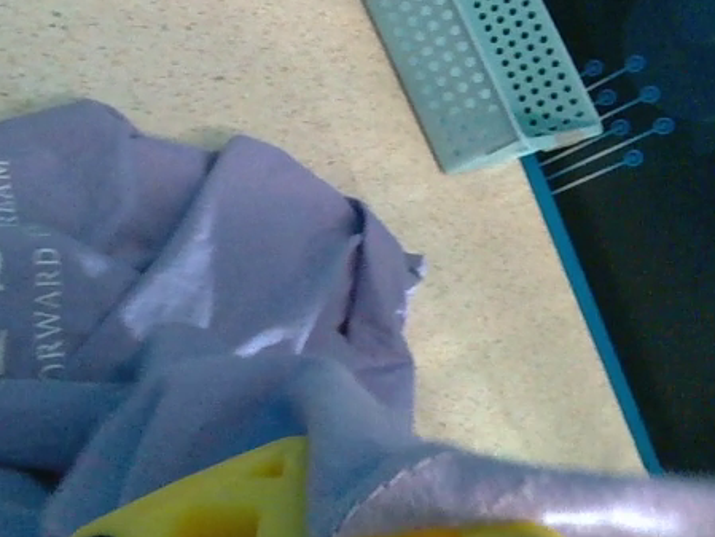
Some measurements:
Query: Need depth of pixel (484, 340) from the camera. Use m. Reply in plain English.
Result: Pixel (484, 340) has a depth from the camera of 0.522 m.
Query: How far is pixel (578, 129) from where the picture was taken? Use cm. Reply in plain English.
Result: Along the camera's viewing axis, pixel (578, 129) is 62.0 cm out.
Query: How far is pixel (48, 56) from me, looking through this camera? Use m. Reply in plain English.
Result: Relative to the camera, pixel (48, 56) sits at a depth of 0.315 m.
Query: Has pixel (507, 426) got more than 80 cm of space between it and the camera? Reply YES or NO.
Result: NO.
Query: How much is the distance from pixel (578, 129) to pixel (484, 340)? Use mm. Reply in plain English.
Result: Measured in 3D, the distance from pixel (578, 129) to pixel (484, 340) is 245 mm.
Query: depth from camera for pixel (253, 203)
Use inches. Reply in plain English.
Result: Pixel (253, 203) is at a depth of 13.2 in.
